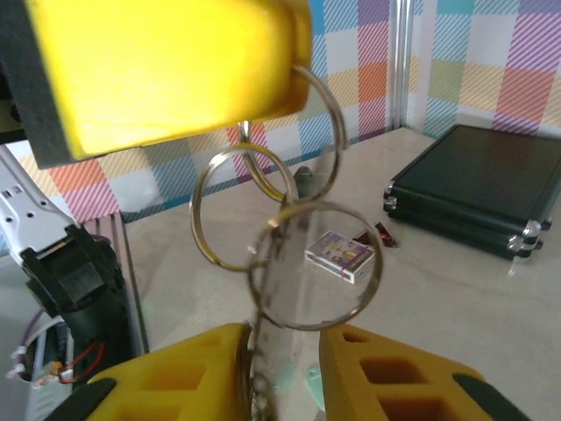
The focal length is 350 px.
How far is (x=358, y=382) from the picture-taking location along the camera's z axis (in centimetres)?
6.2

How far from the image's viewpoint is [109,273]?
0.397m

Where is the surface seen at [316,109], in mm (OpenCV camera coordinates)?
(94, -244, 818)

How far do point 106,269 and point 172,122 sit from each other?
0.394 meters

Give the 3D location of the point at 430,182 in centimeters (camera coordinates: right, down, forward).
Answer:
(23.2, -4.3, 51.6)

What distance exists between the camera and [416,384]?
0.200 feet

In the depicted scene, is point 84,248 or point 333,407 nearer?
point 333,407

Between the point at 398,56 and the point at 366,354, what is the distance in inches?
35.89

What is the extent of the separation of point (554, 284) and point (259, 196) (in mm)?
483

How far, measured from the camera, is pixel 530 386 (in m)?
0.327

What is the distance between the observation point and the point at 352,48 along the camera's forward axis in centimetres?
79.0

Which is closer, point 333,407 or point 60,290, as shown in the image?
point 333,407

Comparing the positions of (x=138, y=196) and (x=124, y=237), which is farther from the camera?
(x=138, y=196)

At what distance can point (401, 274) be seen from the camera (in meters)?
0.468

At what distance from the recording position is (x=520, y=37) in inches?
23.81

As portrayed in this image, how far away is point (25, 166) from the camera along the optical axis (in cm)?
60.9

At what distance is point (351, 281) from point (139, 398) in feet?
1.389

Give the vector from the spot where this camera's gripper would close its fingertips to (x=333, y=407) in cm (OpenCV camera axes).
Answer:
(1.1, 0.8, -1.8)

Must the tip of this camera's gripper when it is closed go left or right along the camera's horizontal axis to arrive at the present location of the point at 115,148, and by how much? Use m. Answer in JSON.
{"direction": "left", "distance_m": 0.028}

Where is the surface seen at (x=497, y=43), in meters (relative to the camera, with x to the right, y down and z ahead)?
(0.416, -0.317, 0.642)

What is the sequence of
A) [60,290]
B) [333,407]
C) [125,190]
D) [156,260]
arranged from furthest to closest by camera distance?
[125,190], [156,260], [60,290], [333,407]

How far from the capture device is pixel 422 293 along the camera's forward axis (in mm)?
436

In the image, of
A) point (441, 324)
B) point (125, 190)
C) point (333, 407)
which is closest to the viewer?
point (333, 407)

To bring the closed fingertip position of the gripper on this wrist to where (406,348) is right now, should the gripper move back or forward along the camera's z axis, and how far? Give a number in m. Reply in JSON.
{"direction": "back", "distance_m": 0.020}

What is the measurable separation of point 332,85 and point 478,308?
1.927 feet

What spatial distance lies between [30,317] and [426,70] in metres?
0.916

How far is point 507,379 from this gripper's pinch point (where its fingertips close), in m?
0.355
